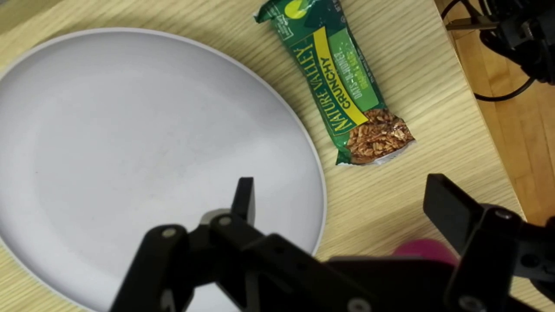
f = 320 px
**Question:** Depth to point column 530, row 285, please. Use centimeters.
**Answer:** 29.8 centimeters

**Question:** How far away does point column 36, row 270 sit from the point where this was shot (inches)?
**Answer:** 10.8 inches

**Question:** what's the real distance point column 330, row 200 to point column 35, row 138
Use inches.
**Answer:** 9.1 inches

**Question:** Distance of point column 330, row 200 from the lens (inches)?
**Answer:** 10.3 inches

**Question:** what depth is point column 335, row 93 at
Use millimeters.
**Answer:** 199 millimeters

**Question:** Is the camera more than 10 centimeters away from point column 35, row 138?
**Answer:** yep

